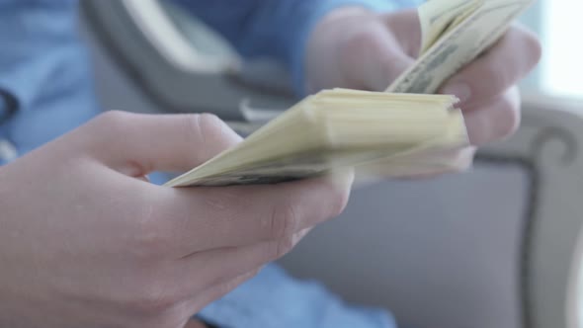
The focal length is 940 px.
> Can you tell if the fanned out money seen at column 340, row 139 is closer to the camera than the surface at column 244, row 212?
yes
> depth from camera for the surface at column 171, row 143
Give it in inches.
17.4 in
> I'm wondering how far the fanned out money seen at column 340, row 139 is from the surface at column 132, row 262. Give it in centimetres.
13.9 cm
